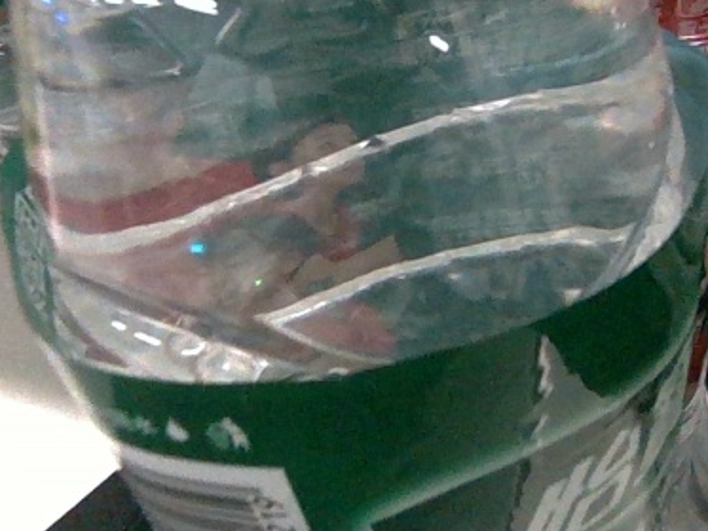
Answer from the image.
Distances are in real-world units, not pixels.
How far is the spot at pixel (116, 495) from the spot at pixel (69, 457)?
~200 millimetres.
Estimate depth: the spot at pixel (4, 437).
~281 millimetres.
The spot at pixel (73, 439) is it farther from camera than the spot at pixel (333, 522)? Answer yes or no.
Yes.
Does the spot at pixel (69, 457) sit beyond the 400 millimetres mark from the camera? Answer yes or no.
No.
